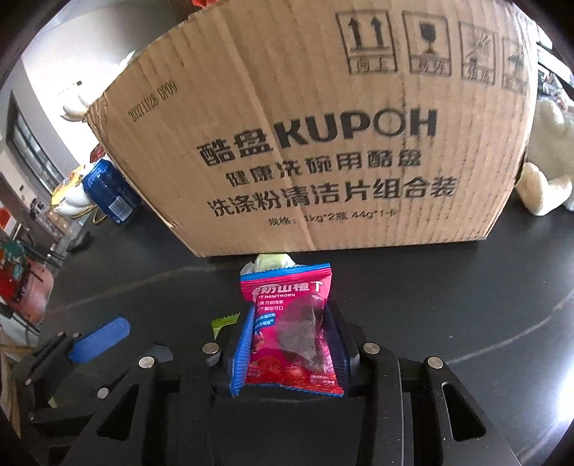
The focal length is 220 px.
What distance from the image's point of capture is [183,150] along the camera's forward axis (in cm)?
8.9

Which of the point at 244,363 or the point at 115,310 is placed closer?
the point at 244,363

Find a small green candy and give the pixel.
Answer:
(222, 321)

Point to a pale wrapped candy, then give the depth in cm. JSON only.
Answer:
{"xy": [271, 261], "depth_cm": 15.2}

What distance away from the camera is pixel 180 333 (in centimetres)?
15.1

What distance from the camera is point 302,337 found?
106 millimetres

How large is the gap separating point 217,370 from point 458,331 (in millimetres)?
129

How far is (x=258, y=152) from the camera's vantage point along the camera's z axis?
0.089m

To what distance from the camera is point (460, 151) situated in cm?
6.8

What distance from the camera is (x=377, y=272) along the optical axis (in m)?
0.134

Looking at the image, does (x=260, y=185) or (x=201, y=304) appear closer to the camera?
(x=260, y=185)

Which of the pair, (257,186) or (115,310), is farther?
(115,310)

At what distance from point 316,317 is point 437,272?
84 mm

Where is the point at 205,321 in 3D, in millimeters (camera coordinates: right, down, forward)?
(-64, 56, 151)

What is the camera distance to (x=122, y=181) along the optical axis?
262 millimetres

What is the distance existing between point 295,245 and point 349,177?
64 mm

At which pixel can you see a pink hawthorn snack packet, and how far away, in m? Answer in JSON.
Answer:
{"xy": [283, 344], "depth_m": 0.105}

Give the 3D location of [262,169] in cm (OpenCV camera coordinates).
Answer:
(-1.3, -3.6, 9.7)

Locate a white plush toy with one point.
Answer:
[549,161]

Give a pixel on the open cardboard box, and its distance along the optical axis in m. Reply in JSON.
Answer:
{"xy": [323, 125], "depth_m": 0.075}

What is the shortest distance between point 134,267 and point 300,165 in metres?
0.239

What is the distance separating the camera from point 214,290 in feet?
0.540
